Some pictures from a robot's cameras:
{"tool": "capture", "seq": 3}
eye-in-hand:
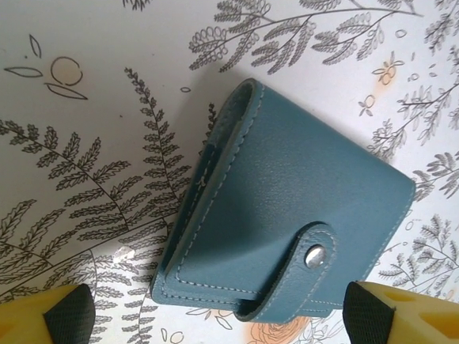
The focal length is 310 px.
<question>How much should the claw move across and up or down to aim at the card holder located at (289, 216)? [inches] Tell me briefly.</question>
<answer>Shift 1.0 inches to the right and 0.6 inches up.</answer>
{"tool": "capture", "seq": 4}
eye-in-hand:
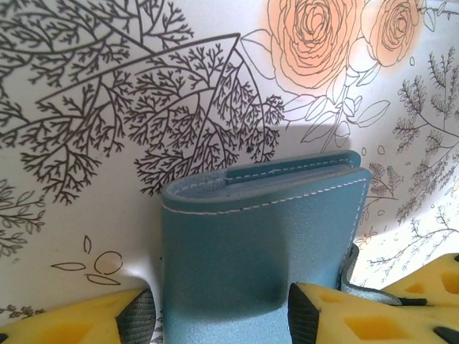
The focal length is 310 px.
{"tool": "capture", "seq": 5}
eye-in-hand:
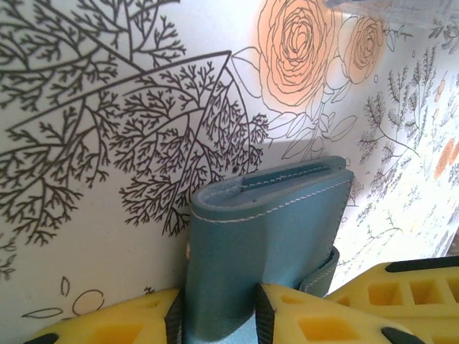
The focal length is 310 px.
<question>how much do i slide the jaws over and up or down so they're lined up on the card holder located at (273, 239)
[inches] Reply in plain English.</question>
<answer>Needs 0.6 inches to the right and 0.8 inches up to point at the card holder located at (273, 239).</answer>
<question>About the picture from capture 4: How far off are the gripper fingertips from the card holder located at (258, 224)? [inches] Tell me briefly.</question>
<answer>I'd put it at 1.2 inches.</answer>
